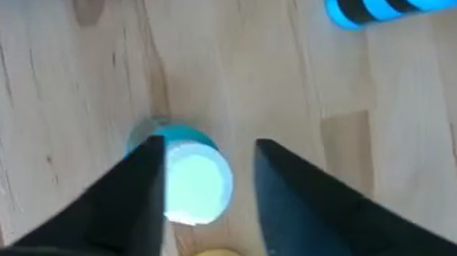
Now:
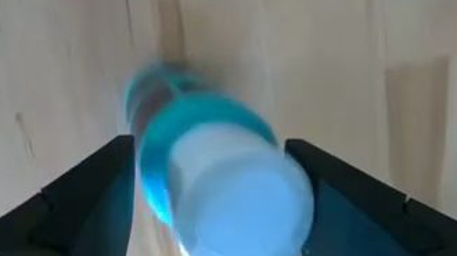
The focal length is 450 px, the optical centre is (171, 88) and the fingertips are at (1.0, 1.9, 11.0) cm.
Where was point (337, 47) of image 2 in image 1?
[282, 104]
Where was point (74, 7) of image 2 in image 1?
[90, 78]
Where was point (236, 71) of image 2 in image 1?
[207, 121]
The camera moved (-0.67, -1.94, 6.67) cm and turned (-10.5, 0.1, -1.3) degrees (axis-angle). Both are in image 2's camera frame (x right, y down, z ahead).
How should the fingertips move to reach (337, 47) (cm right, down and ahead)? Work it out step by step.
Same point in image 1: (282, 104)
Lens distortion: small
With the camera's turn undone = (282, 104) rotated by (10.5, -0.1, 1.3) degrees = (283, 24)
Parallax in x = 283 - 337 = -54 px
Pixels from centre = 283 - 171 = 112 px
Depth = (focal length * move right - pixels from centre * move ahead) / parallax = (450 * (-0.67) - 112 * 6.67) / (-54) = (-301.5 - 747.04) / (-54) = -1048.54 / (-54) = 19.4 cm
Right of the camera = (x - centre x) * depth / focal length = (337 - 171) * 19.4 / 450 = 7.2 cm
Down from the camera = (y - centre y) * depth / focal length = (47 - 88) * 19.4 / 450 = -1.8 cm
From the fingertips = (right, down, depth) - fingertips = (7.2, -1.8, 19.4) - (1.0, 1.9, 11.0) = (6.2, -3.7, 8.4) cm
Between the fingers? no
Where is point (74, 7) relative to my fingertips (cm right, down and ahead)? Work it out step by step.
Same point in image 1: (90, 78)
Lens distortion: small
With the camera's turn undone = (90, 78) rotated by (10.5, -0.1, 1.3) degrees = (89, -8)
Parallax in x = 89 - 74 = 15 px
Pixels from centre = 89 - 171 = -82 px
Depth = (focal length * move right - pixels from centre * move ahead) / parallax = (450 * (-0.67) - (-82) * 6.67) / 15 = (-301.5 - (-546.94)) / 15 = 245.44 / 15 = 16.4 cm
Right of the camera = (x - centre x) * depth / focal length = (74 - 171) * 16.4 / 450 = -3.5 cm
Down from the camera = (y - centre y) * depth / focal length = (7 - 88) * 16.4 / 450 = -3.0 cm
From the fingertips = (right, down, depth) - fingertips = (-3.5, -3.0, 16.4) - (1.0, 1.9, 11.0) = (-4.5, -4.9, 5.4) cm
Between the fingers? no
